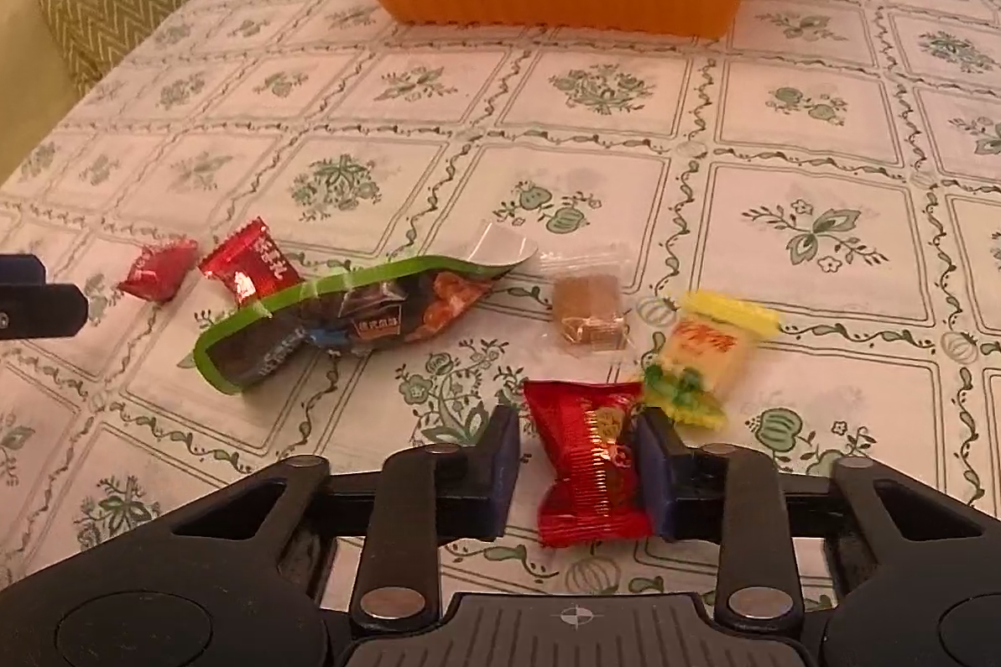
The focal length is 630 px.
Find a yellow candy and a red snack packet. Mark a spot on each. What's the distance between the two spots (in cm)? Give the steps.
Yellow candy: pixel (704, 355), depth ≈ 17.9 cm
Red snack packet: pixel (595, 464), depth ≈ 13.3 cm
Offset across the image ≈ 3.8 cm
Depth offset = 17.9 − 13.3 = 4.6 cm
Straight-line distance = √(offset across the image² + depth offset²) = √(3.8² + 4.6²) = 6.0 cm
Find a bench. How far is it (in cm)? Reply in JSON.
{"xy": [998, 162], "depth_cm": 24.0}
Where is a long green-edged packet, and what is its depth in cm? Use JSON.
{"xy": [343, 321], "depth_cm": 18.6}
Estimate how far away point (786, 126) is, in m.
0.267
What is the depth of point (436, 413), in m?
0.186
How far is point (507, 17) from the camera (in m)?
0.354
